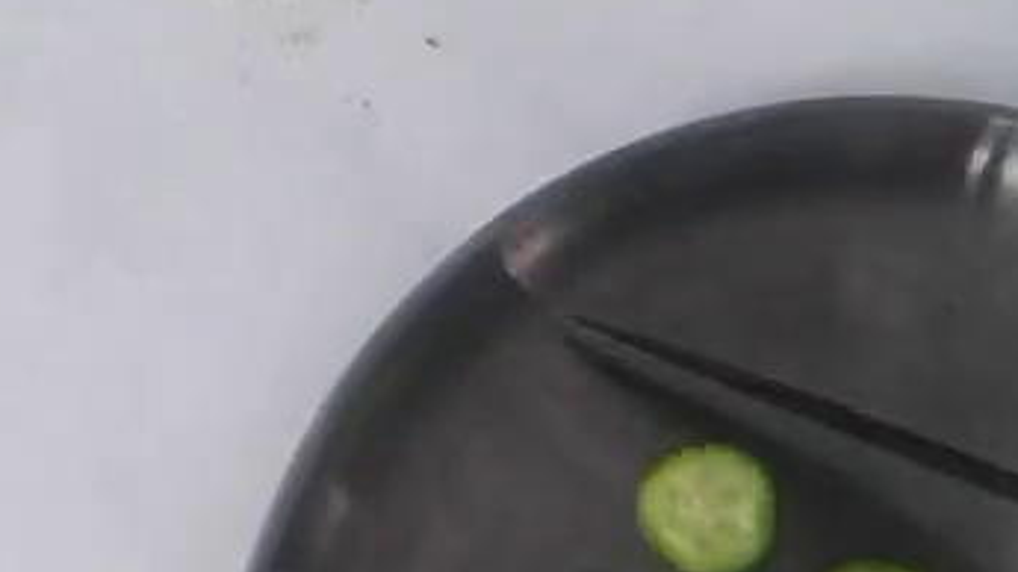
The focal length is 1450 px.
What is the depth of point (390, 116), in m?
0.296
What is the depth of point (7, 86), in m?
0.293
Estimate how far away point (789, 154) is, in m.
0.285
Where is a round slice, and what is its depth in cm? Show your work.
Position in the image: (706, 496)
Opposite edges: (638, 513), (774, 513)
Apparent size = 774 - 638 = 136 px
Real size ≈ 2.4 cm
Distance = focal length · real size / apparent size = 1450 · 2.4 / 136 = 25.6 cm
